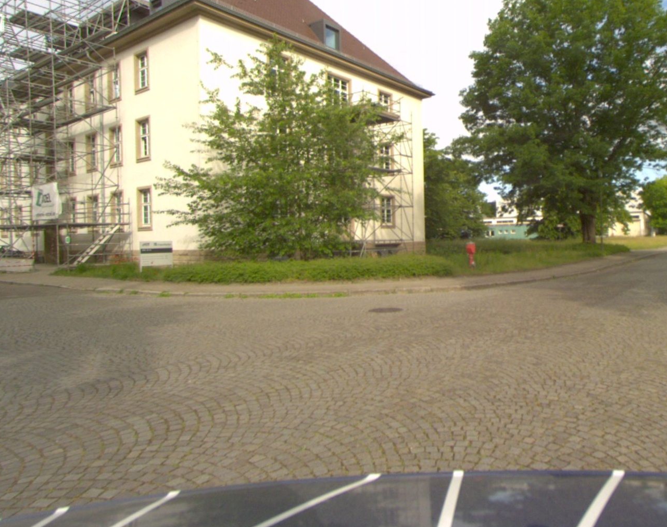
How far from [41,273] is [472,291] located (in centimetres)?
2306

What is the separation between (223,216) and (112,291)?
437 centimetres

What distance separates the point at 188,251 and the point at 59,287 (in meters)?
4.85

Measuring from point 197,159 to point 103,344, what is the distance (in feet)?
51.6

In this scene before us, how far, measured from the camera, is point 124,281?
2111 centimetres

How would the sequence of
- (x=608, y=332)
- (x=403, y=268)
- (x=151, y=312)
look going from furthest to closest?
(x=403, y=268), (x=151, y=312), (x=608, y=332)

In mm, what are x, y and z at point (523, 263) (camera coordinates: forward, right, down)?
(19478, 8382, 63)

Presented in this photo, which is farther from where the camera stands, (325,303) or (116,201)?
(116,201)

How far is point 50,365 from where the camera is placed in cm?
786

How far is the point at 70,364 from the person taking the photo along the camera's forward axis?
25.6 ft

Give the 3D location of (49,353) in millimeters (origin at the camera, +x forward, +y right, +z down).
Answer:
(8836, -4121, 1342)

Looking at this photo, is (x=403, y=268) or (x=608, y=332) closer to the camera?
(x=608, y=332)

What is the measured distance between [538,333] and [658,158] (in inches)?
1061

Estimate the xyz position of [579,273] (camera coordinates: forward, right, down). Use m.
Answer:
(17.82, 10.20, 0.48)

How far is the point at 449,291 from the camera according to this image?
1441cm

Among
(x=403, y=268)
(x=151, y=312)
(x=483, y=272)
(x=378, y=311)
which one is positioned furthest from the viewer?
(x=483, y=272)

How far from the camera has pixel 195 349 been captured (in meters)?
8.13

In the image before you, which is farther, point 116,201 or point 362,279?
point 116,201

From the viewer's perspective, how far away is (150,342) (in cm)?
885

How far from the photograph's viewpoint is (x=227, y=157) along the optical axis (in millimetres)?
20871

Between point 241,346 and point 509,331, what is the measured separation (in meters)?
4.33

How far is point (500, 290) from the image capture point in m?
14.8

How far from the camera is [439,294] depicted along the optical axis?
14351 millimetres
